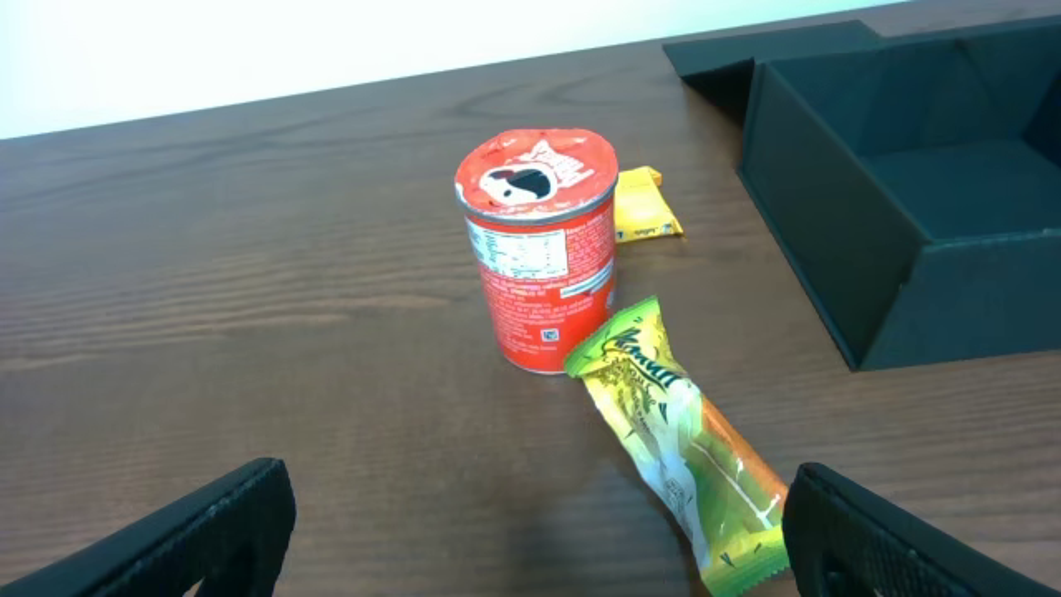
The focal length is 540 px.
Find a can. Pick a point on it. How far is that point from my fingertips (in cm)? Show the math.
Where the fingertips would meet: pixel (528, 489), depth: about 9.5 cm
Can: pixel (536, 176), depth: about 22.4 cm
Ahead = object depth - fingertip depth = 22.4 - 9.5 = 12.9 cm
Right of the fingertips: about 0.2 cm
Down from the fingertips: about -8.5 cm
Total distance = sqrt(ahead^2 + right^2 + down^2) = sqrt(12.9^2 + 0.2^2 + (-8.5)^2) = 15.4 cm
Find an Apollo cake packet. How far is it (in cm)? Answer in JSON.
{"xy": [720, 488], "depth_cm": 19.6}
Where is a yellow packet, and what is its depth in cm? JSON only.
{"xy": [647, 221], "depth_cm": 33.6}
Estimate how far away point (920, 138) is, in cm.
36.9
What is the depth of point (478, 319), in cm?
31.3
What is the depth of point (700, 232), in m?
0.344
